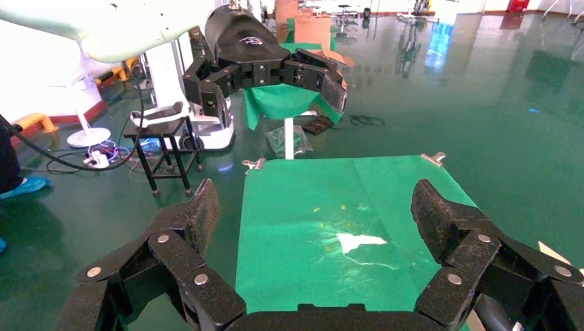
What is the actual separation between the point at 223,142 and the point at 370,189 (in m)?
1.387

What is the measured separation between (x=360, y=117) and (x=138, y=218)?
1776mm

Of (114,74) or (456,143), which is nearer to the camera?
(456,143)

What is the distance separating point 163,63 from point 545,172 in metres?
2.321

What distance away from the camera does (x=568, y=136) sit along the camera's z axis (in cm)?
214.7

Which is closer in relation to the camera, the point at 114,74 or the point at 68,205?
the point at 68,205

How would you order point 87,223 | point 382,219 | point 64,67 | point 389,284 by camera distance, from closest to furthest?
point 389,284, point 382,219, point 87,223, point 64,67

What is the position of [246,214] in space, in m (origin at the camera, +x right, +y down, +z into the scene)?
(-0.110, 0.105, 0.699)

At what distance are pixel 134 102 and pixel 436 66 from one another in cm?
328.0

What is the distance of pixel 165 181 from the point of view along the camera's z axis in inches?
64.17

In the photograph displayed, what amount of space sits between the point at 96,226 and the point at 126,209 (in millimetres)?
143

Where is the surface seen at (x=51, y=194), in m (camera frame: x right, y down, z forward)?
(-1.250, 0.130, 1.531)

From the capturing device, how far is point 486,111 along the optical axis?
251.8 centimetres

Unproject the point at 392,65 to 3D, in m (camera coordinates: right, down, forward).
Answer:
(1.178, -1.244, 3.595)

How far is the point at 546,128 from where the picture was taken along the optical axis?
2256mm

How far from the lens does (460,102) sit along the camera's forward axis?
268.7 centimetres

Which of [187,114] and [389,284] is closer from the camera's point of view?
[389,284]

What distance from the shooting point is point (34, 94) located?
6.635 ft

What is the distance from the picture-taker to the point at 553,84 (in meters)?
3.027

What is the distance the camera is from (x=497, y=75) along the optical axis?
3281 mm

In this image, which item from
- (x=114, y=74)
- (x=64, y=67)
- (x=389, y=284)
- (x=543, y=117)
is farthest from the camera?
(x=114, y=74)

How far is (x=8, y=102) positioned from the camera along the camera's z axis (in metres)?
1.918

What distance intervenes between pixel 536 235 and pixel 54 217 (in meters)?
2.254
